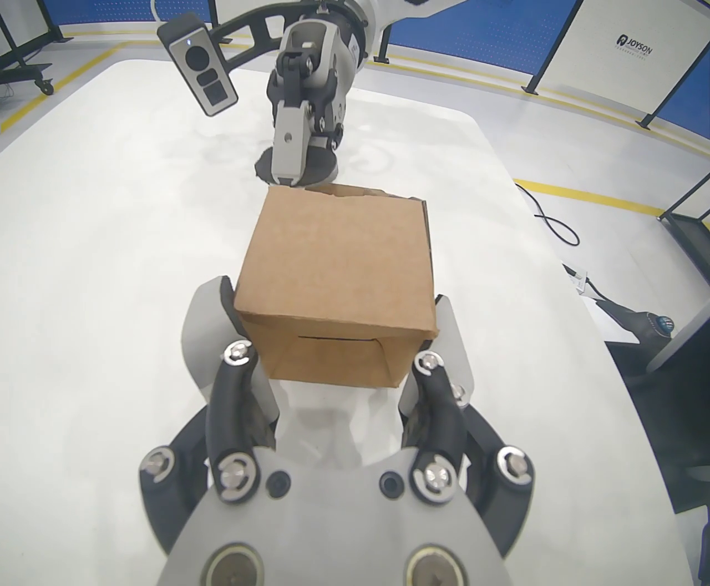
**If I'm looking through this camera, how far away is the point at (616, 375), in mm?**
Roughly 201 mm.

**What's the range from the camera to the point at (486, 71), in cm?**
It's 238.0 cm away.

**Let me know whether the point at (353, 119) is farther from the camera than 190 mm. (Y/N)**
Y

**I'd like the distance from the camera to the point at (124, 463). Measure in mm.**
Somewhere near 128 mm.

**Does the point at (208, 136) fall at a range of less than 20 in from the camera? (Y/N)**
Y

